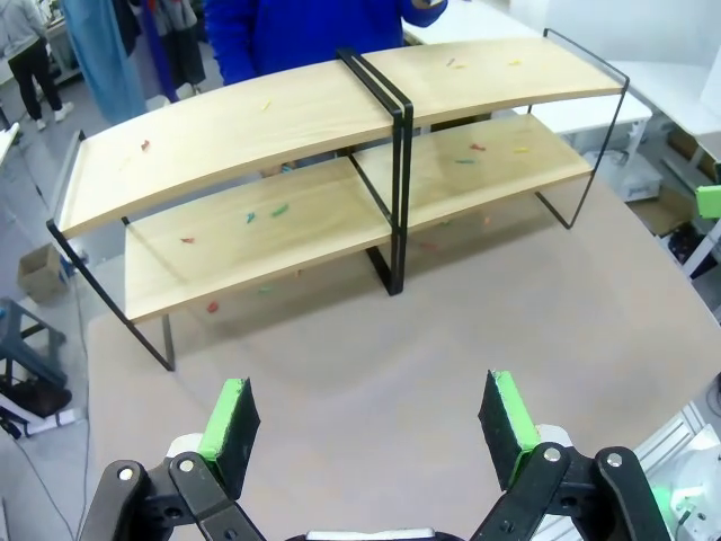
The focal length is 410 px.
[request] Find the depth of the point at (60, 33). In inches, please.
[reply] About 110.5 in
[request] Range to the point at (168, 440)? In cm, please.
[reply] About 56.5 cm
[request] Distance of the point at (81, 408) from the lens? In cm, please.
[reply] About 142.8 cm
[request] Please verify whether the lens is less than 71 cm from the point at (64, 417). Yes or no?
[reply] No
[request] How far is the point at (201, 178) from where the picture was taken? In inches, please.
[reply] About 15.6 in
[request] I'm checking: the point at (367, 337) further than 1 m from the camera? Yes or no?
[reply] No
